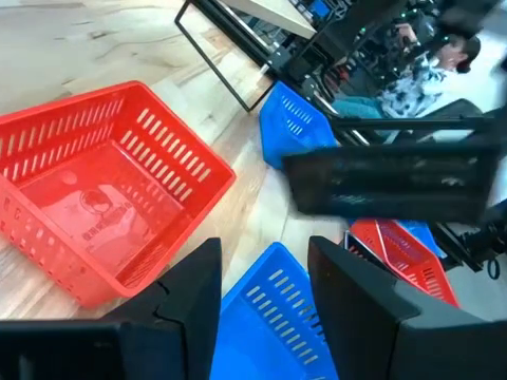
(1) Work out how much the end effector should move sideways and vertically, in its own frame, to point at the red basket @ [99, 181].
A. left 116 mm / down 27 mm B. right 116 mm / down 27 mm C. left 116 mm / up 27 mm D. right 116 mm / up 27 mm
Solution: A.
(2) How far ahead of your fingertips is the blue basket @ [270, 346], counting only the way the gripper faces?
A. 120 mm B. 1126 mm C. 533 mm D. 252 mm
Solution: A.
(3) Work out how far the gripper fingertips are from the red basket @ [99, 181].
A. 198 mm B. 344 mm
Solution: A.
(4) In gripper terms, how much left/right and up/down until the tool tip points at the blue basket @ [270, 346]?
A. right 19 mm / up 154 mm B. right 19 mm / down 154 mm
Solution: B.
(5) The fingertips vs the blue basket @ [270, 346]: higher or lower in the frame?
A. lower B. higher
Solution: B.
